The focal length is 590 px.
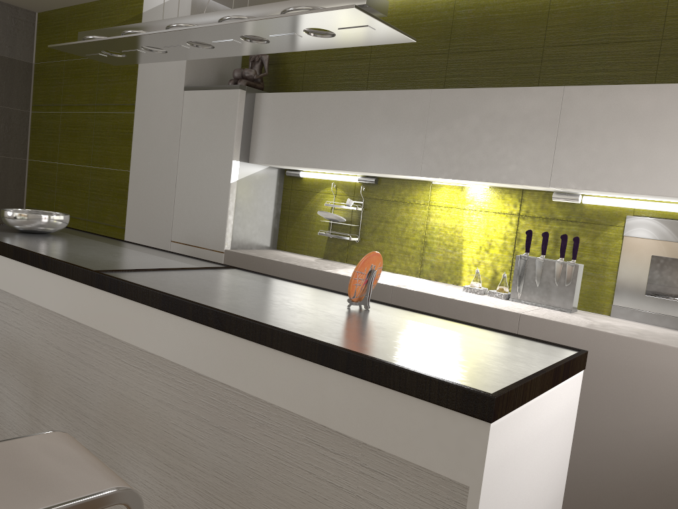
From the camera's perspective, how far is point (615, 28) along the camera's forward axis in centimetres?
269

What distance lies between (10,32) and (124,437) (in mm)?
4133

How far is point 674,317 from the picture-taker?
2535 millimetres

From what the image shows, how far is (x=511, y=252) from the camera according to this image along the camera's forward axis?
118 inches

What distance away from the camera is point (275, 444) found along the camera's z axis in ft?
5.86

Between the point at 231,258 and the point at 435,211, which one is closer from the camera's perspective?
the point at 435,211

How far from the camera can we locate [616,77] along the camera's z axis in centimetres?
269

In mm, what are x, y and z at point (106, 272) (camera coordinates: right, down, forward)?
(-812, 61, 2049)

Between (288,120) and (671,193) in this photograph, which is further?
(288,120)

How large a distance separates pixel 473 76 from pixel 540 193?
2.40 ft

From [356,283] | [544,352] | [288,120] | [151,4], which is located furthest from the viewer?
[151,4]

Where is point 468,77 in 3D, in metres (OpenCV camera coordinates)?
(0.69, -0.94, 3.13)

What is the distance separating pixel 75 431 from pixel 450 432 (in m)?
1.91

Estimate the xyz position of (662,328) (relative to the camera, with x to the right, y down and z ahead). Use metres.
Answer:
(1.40, 0.32, 2.53)

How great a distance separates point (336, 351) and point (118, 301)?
0.91 m

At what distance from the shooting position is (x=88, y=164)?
456cm

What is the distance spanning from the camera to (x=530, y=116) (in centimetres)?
259

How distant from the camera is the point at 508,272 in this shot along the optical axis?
9.85 ft

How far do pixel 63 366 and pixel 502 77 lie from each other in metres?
2.51

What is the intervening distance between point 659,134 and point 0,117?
4923 millimetres

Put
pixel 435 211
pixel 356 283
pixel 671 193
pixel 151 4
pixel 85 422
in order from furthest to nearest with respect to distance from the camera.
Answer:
pixel 151 4
pixel 435 211
pixel 85 422
pixel 671 193
pixel 356 283

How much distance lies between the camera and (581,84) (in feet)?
9.12
